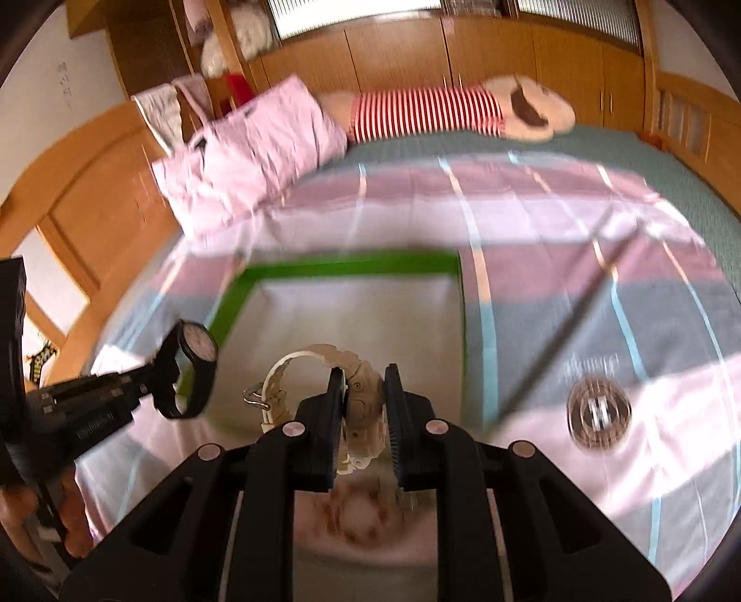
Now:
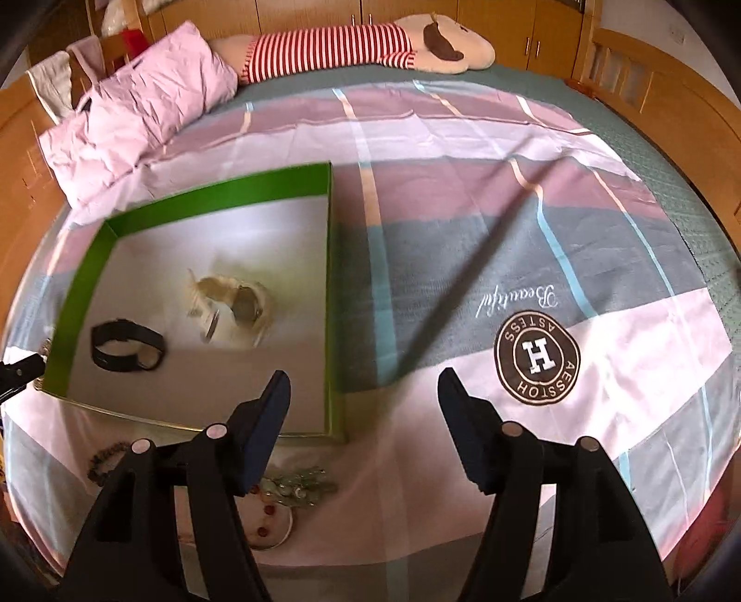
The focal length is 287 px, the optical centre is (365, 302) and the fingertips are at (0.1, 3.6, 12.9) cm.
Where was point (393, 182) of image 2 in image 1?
[499, 263]
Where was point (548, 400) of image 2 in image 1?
[602, 447]
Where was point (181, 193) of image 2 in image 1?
[313, 252]
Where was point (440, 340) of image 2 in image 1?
[529, 396]
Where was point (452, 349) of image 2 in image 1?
[537, 403]
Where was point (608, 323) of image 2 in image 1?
[659, 386]
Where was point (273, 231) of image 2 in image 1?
[400, 299]
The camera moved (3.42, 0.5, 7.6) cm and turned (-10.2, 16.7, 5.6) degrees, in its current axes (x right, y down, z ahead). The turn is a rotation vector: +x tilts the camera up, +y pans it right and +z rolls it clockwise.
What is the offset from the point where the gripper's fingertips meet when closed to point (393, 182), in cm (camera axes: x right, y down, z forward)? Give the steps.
Match in image 1: (499, 263)
Lens distortion: too large to triangulate
Depth ≈ 31.4 cm
Right of the camera ≈ 3.2 cm
Down from the camera ≈ -14.1 cm
Offset = (right, down, depth) - fingertips = (3.2, -14.1, 31.4) - (0.1, 3.6, 12.9) = (3.1, -17.7, 18.5) cm
Between the fingers? no
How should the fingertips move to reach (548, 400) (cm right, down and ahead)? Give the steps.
Match in image 1: (602, 447)
Lens distortion: too large to triangulate
Depth ≈ 17.7 cm
Right of the camera ≈ 14.0 cm
Down from the camera ≈ 7.5 cm
Offset = (right, down, depth) - fingertips = (14.0, 7.5, 17.7) - (0.1, 3.6, 12.9) = (13.9, 3.9, 4.8) cm
Between the fingers? no
